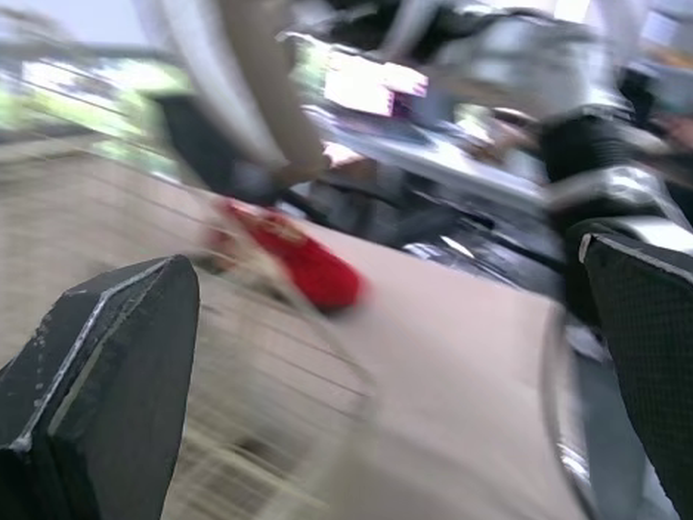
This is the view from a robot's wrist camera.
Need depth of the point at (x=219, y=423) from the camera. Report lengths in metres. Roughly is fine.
approx. 0.36 metres

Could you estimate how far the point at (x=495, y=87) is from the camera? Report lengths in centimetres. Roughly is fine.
approx. 36 centimetres

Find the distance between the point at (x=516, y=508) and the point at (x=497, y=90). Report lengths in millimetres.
approx. 261 millimetres

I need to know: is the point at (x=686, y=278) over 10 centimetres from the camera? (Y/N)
N

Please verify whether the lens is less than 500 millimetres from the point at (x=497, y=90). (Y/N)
Y

